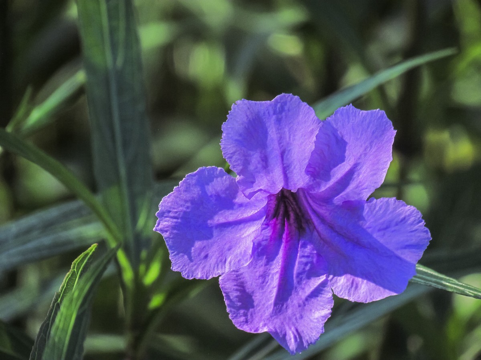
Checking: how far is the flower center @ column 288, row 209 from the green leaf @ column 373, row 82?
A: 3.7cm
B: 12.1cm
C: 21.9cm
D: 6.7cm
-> A
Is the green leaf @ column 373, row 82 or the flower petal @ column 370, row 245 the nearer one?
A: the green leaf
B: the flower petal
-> B
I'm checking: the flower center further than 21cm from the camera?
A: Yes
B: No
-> B
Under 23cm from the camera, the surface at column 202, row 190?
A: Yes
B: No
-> A
